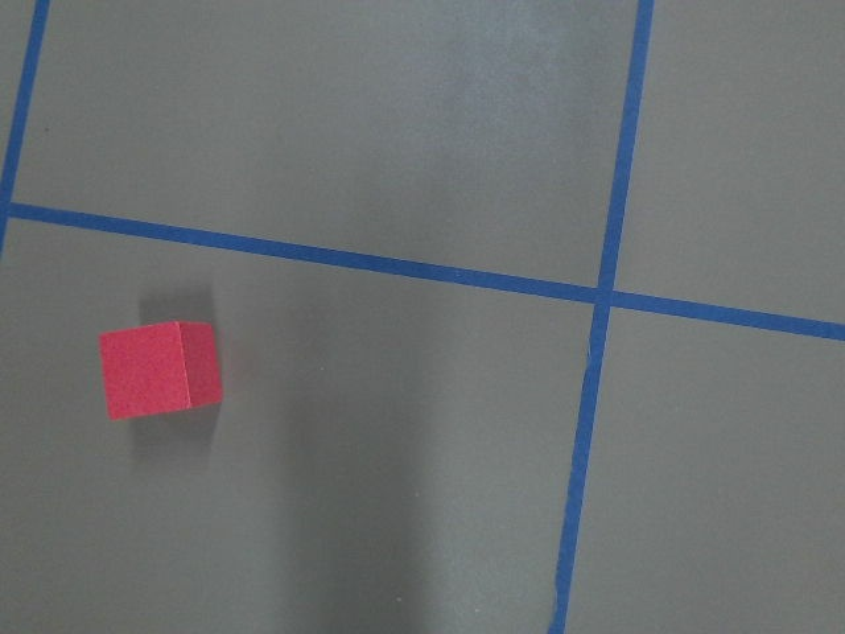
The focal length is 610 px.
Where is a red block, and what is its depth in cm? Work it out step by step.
Location: (160, 366)
Edge pixels: (154, 325), (166, 412)
Apparent size = √((166 - 154)² + (412 - 325)²) = 88 px
Physical size ≈ 5.0 cm
Depth = focal length × physical size / apparent size = 610 × 5.0 / 88 = 34.7 cm
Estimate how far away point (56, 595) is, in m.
0.396
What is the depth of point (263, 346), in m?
0.396
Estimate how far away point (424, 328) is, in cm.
39.1
